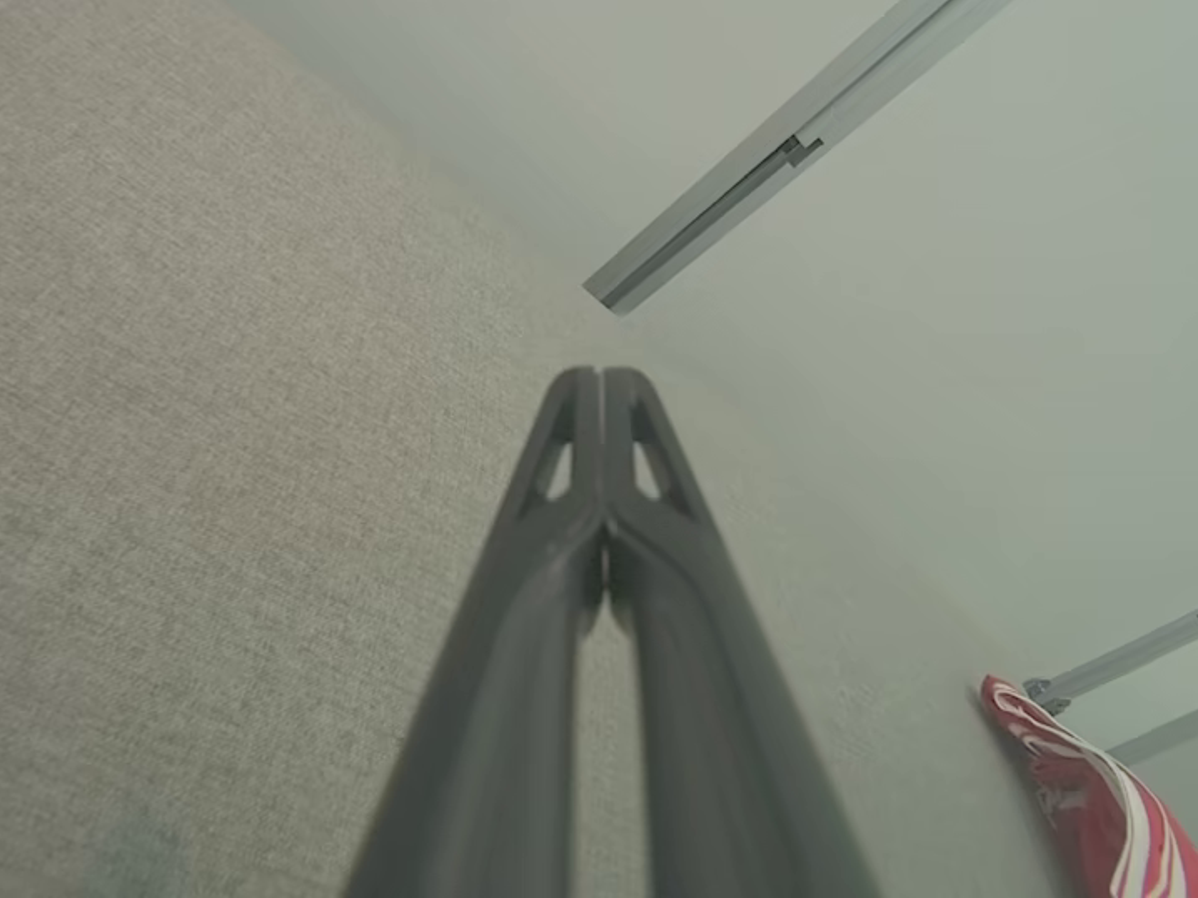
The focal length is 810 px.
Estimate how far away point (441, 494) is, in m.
0.263
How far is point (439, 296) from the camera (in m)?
0.341
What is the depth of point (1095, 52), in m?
0.727
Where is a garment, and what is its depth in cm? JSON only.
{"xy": [1093, 807], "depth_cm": 46.4}
